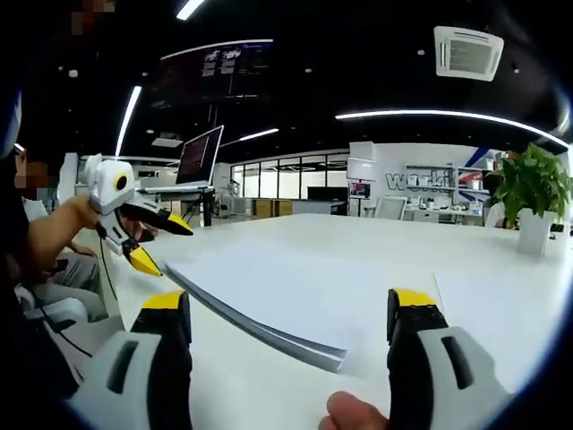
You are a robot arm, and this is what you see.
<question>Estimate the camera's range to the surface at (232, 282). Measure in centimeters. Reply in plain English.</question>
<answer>The distance from the camera to the surface at (232, 282) is 21.8cm.</answer>
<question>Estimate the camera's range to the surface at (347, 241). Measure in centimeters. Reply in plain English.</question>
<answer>The distance from the camera to the surface at (347, 241) is 51.0cm.</answer>
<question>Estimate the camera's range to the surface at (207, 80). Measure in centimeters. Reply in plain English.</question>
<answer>The distance from the camera to the surface at (207, 80) is 61.9cm.</answer>
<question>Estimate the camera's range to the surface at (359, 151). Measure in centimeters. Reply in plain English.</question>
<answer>The distance from the camera to the surface at (359, 151) is 504.9cm.</answer>
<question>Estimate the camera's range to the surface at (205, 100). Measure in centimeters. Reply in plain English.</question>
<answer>The distance from the camera to the surface at (205, 100) is 64.9cm.</answer>
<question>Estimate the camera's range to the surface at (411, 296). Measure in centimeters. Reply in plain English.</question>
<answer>The distance from the camera to the surface at (411, 296) is 8.2cm.</answer>
